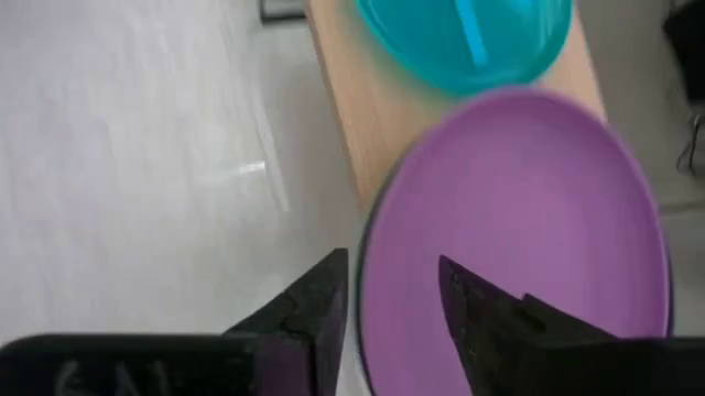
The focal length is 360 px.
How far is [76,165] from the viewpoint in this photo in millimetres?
280

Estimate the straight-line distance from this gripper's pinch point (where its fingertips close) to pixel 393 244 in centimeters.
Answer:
5.6

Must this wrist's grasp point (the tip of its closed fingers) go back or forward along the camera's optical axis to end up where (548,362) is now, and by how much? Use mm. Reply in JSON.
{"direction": "back", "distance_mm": 55}

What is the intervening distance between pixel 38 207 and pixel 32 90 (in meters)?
0.091

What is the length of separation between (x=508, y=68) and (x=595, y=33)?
156.4cm

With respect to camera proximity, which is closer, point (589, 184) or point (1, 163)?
point (589, 184)

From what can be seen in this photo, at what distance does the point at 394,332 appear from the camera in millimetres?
161

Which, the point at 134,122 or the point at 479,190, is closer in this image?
the point at 479,190

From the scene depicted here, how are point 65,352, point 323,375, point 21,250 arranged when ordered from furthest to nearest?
point 21,250, point 323,375, point 65,352

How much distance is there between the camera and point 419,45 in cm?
20.1

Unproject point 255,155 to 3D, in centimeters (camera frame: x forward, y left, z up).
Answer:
(32.1, 9.0, 4.0)

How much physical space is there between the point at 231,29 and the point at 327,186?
0.168 meters

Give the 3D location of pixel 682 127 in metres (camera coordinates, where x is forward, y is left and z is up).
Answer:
(1.471, -1.355, 0.302)

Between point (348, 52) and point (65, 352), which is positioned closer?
point (65, 352)

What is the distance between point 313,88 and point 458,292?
0.293 m

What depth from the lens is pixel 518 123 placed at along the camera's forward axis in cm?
19.2

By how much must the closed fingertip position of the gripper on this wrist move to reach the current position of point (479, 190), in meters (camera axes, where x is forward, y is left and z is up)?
(0.081, -0.056, 0.023)

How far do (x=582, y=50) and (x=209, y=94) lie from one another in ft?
0.960

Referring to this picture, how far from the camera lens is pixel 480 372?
77mm

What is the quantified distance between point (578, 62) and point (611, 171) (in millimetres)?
86

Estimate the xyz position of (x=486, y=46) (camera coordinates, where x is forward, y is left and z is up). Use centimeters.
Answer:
(21.4, -7.9, 9.2)

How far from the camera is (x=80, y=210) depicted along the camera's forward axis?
0.278 m

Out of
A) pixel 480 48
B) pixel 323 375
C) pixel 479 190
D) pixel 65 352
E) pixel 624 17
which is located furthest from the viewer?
pixel 624 17

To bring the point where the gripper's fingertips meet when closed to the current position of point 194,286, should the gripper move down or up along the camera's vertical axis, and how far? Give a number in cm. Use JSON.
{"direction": "down", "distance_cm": 5.4}

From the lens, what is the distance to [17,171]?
26.8cm

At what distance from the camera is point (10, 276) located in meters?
0.262

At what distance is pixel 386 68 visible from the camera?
0.662ft
